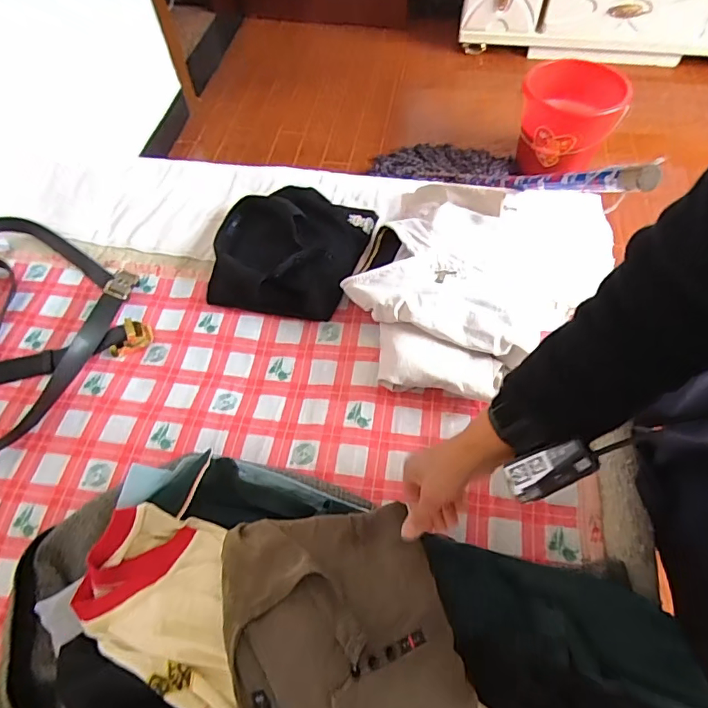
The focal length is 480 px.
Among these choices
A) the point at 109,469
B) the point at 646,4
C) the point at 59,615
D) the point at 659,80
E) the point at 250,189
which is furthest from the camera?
the point at 659,80

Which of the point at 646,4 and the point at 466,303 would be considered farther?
the point at 646,4

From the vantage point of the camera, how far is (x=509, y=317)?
2.203 ft

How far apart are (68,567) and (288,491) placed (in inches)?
10.32

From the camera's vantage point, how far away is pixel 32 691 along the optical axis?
48.8 cm

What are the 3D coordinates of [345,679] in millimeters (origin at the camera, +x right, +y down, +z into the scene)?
(-7, 273, 406)

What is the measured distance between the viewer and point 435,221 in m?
0.75

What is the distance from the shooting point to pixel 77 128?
1812 millimetres

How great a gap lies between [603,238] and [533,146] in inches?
30.69

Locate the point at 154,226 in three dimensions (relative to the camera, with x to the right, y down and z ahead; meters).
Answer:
(-0.362, -0.232, 0.877)

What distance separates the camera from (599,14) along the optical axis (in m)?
1.72

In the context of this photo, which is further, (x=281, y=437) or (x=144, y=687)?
(x=281, y=437)

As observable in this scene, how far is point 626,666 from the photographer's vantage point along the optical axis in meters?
0.46

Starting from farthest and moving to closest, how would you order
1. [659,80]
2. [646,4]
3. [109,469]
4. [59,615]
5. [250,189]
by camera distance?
[659,80] → [646,4] → [250,189] → [109,469] → [59,615]

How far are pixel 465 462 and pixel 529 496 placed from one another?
0.218ft

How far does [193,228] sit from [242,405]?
378mm

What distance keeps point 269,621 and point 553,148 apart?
1.50 meters

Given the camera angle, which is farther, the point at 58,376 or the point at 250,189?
the point at 250,189

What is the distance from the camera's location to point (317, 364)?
0.72 meters

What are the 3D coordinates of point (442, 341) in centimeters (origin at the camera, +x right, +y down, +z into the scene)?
(12.2, -1.8, 66.9)

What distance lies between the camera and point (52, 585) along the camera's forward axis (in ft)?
1.79

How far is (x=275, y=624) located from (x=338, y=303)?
452 millimetres

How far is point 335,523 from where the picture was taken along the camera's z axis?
50.6cm
